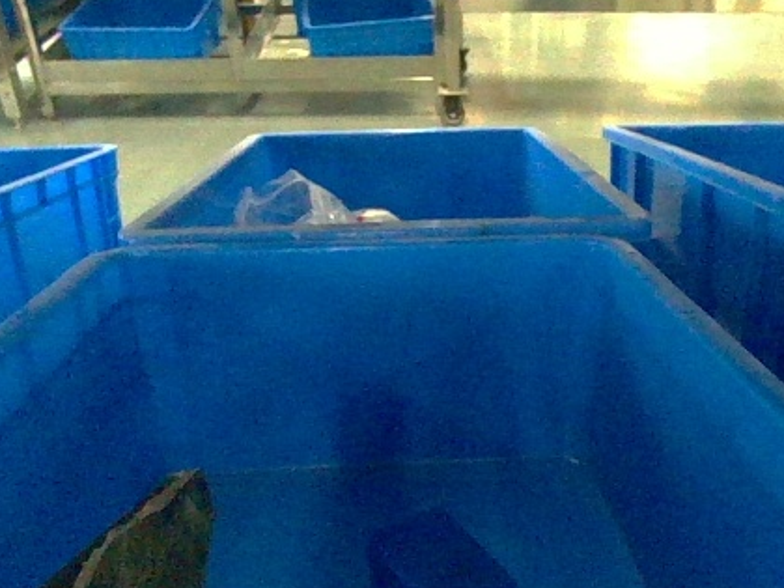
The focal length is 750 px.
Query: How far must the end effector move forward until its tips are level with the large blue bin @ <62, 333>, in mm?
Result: 244 mm
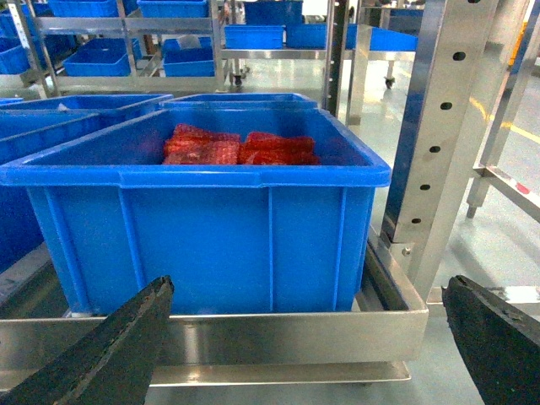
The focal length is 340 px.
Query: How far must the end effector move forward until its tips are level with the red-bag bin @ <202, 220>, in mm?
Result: 186 mm
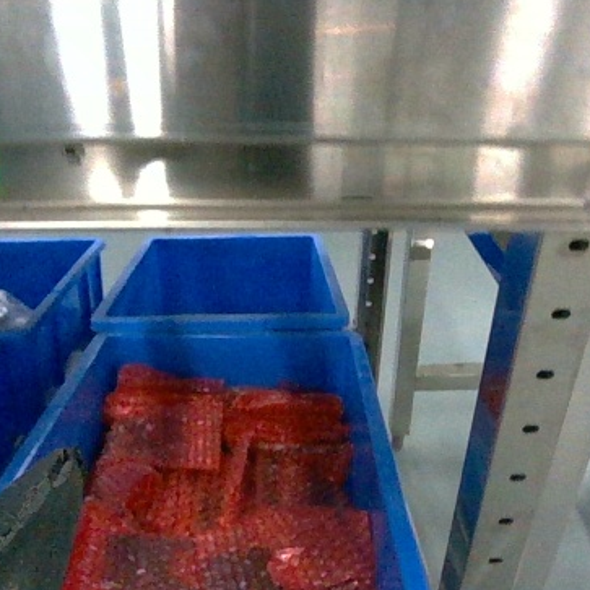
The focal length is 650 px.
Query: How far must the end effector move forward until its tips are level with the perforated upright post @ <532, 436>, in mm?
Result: 294 mm
